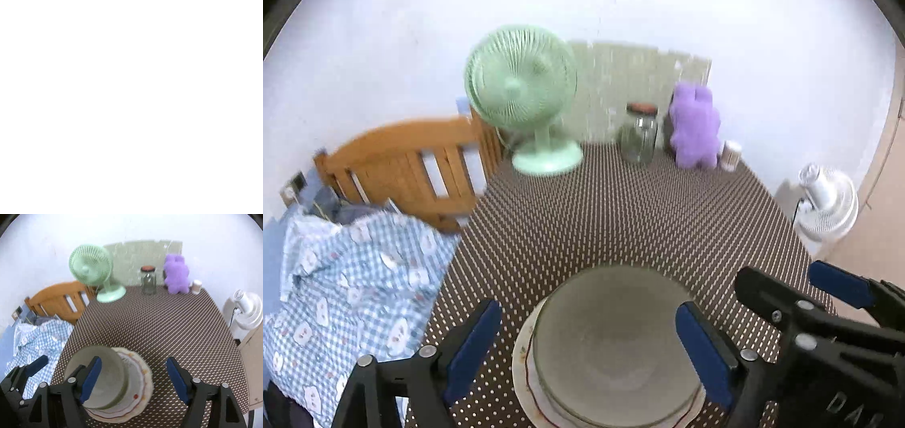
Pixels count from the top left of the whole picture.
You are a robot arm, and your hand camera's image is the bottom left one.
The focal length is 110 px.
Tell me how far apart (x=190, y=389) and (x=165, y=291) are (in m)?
0.55

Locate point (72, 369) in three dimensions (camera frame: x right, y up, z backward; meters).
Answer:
(-0.117, -0.092, -0.173)

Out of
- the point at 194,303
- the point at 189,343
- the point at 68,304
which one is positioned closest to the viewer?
the point at 189,343

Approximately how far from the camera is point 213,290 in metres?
0.56

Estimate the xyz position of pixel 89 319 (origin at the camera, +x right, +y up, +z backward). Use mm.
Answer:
(-192, 10, -473)

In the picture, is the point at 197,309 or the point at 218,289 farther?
the point at 218,289

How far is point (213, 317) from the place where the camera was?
1.239 feet

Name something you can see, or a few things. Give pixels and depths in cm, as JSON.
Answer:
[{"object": "bowl", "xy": [108, 367], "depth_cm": 17.4}]

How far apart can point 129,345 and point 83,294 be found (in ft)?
1.88

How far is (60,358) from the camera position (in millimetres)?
338

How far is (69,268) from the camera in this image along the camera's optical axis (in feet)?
1.30

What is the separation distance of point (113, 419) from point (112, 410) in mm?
22

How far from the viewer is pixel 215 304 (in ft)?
1.43

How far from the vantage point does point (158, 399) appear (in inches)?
8.43

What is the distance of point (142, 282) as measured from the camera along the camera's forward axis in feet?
1.66

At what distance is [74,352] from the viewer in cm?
35.4

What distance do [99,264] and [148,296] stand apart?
0.28 m

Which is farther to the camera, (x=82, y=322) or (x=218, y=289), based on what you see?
(x=218, y=289)
